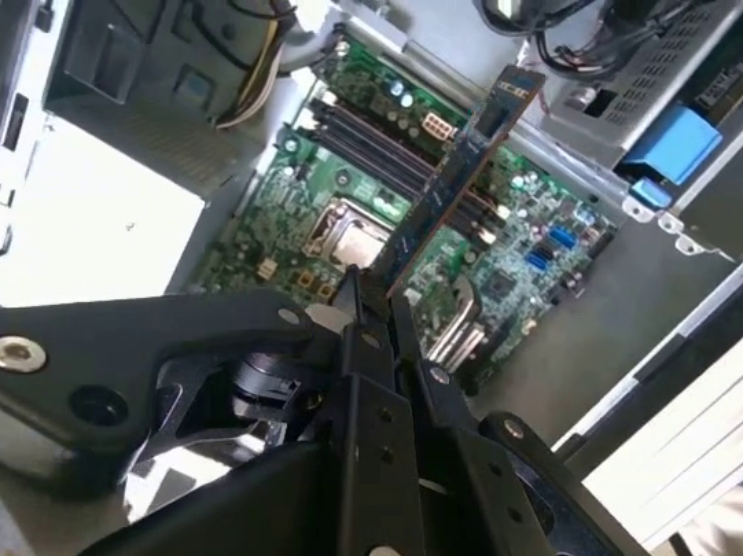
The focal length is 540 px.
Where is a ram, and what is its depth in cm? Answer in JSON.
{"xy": [462, 165], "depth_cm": 15.5}
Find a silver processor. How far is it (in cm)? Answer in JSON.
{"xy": [356, 234], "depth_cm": 41.2}
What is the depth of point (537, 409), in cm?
37.8
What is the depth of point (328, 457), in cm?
8.5
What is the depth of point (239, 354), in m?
0.098
